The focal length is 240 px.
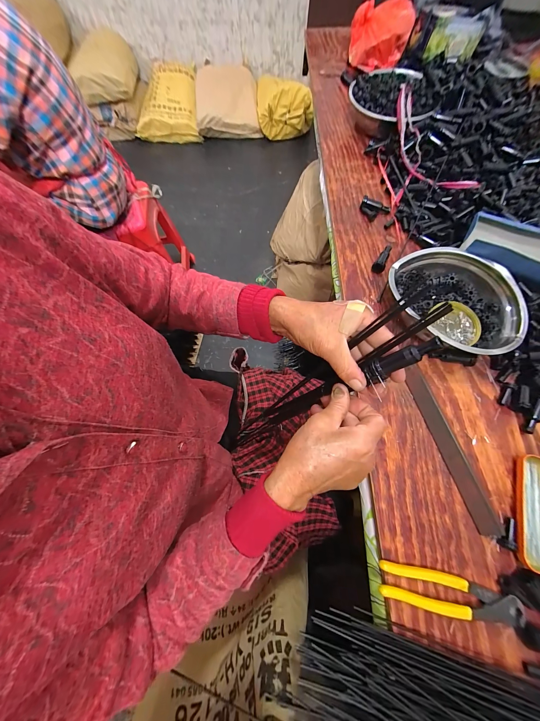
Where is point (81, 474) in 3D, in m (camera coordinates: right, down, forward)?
(-0.129, 0.078, 0.165)

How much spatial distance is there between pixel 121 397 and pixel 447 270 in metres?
0.570

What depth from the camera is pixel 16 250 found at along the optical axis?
0.511 ft

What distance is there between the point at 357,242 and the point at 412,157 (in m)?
0.282

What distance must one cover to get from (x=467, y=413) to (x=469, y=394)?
3.5cm

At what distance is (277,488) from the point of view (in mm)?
224

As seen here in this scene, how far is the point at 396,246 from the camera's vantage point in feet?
1.725

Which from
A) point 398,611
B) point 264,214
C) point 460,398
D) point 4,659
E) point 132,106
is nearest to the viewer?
point 4,659

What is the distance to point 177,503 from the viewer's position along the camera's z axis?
0.832 feet

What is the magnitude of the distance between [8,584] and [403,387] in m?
0.463

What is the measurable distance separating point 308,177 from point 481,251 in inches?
29.17

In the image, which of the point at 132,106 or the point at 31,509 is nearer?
the point at 31,509

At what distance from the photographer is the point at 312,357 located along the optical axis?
1195mm

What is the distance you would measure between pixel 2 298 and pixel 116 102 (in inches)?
110.12

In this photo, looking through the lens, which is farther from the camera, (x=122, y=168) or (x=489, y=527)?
(x=122, y=168)

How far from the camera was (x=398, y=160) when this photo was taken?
23.30 inches

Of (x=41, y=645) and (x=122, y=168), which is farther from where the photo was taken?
(x=122, y=168)

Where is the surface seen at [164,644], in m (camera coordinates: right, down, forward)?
(-0.092, 0.247, 0.211)

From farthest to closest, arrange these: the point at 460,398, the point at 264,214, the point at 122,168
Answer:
the point at 264,214, the point at 122,168, the point at 460,398

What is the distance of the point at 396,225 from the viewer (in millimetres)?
543

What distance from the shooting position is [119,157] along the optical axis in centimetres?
93.3

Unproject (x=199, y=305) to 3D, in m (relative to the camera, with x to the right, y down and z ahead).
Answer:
(-0.094, -0.073, 0.323)

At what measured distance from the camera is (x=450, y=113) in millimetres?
596
